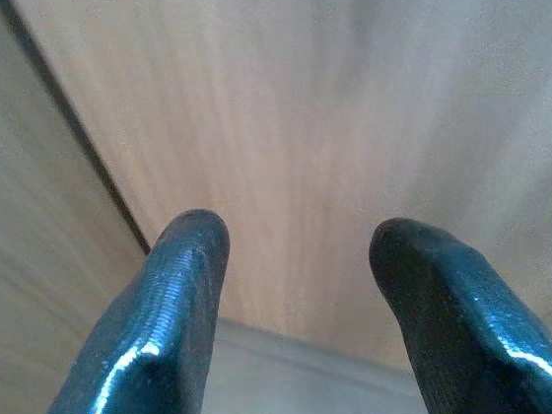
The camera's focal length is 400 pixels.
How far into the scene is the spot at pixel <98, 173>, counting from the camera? 18.5 inches
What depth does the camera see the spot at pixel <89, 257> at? 19.5 inches
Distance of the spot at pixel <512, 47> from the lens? 8.4 inches
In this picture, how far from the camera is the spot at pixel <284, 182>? 14.8 inches
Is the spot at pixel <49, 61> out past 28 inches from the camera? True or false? false
